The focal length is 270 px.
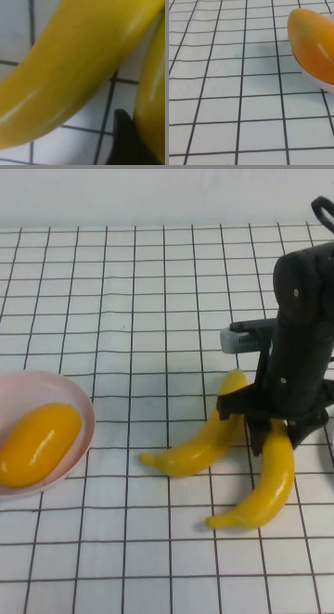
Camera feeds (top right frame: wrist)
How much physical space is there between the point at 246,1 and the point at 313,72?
0.269 meters

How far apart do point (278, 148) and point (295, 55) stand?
119mm

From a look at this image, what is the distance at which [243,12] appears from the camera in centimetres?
48.1

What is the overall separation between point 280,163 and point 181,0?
1.357 ft

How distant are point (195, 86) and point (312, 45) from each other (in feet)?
0.492

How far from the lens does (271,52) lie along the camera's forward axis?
0.379 m

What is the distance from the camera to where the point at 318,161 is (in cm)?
24.0

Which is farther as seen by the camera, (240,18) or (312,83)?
(240,18)

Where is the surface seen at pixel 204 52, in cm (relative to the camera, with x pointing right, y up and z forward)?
(-6.7, 4.2, 39.6)

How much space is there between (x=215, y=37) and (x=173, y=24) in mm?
92

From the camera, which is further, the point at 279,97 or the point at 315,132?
the point at 279,97

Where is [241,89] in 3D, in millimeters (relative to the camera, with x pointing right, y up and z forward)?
(-12, -8, 326)

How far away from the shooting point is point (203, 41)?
16.56 inches

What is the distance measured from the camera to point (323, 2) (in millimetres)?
478

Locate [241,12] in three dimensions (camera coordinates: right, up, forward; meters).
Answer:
(-0.017, 0.123, 0.483)

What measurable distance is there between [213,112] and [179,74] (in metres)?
0.092

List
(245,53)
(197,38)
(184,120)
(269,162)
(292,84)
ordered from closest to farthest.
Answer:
1. (269,162)
2. (184,120)
3. (292,84)
4. (245,53)
5. (197,38)

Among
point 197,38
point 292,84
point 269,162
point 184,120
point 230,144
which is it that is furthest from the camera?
point 197,38

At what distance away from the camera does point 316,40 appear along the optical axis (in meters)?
0.290

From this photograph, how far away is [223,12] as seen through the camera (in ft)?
1.598

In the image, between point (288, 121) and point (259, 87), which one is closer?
point (288, 121)

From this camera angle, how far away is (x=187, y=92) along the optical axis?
1.094ft

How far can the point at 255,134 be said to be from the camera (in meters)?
0.272
